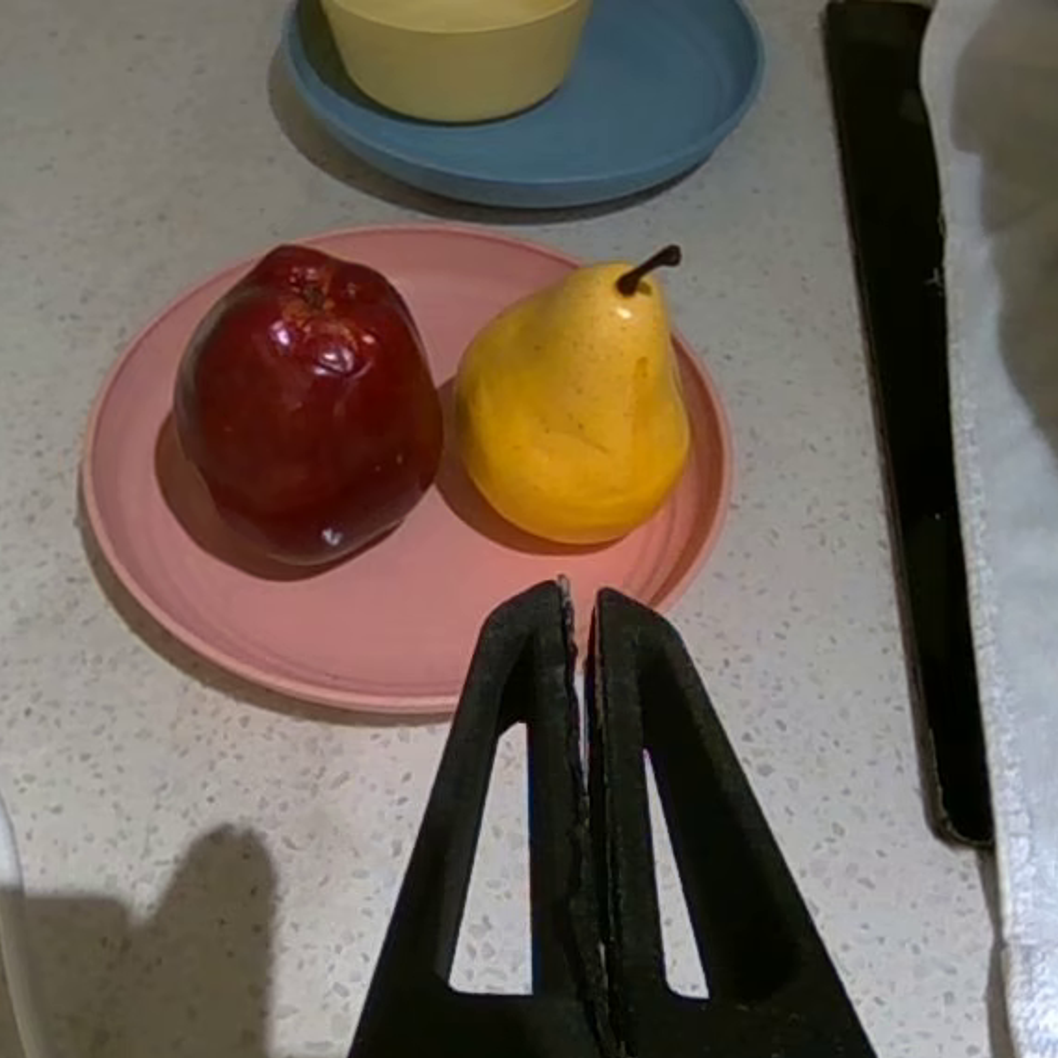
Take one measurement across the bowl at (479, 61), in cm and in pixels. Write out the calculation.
Actual span ≈ 9.8 cm
Endpoints: (343, 61), (573, 61)
Span in pixels = 573 − 343 = 230 px
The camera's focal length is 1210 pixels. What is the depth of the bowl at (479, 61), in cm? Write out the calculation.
Distance from the camera = focal length × actual span / span in pixels = 1210 × 9.8 / 230 = 51.6 cm
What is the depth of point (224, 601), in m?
0.392
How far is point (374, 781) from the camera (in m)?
0.365
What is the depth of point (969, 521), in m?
0.405
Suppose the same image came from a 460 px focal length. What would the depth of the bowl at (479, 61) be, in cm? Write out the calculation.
Distance from the camera = focal length × actual span / span in pixels = 460 × 9.8 / 230 = 19.6 cm
